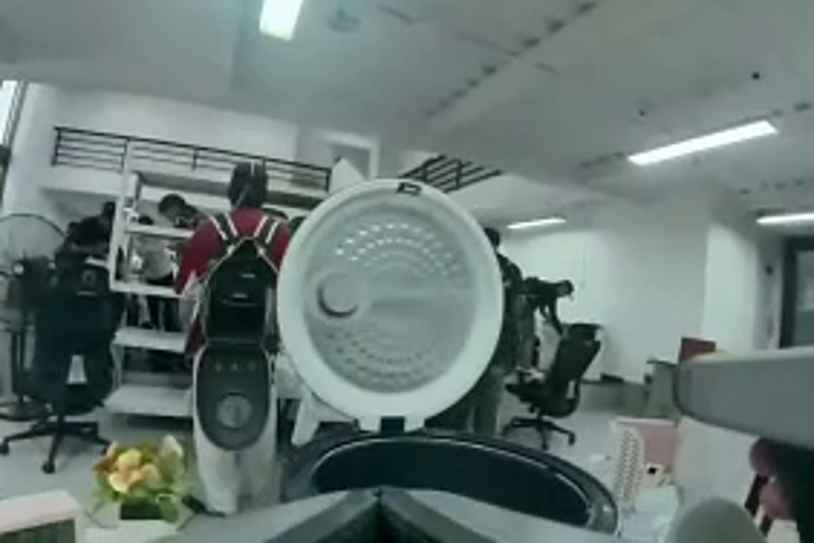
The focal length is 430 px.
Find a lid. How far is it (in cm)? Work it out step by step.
Position in the image: (391, 281)
Edges: (307, 385), (472, 220)
Apparent span = sqrt((472 - 307)^2 + (385 - 220)^2) = 233 px
True span: about 26.9 cm
Distance from the camera = focal length * true span / apparent span = 430 * 26.9 / 233 = 49.6 cm
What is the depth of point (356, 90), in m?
3.681
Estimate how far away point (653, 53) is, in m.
2.456
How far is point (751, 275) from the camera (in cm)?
480.1
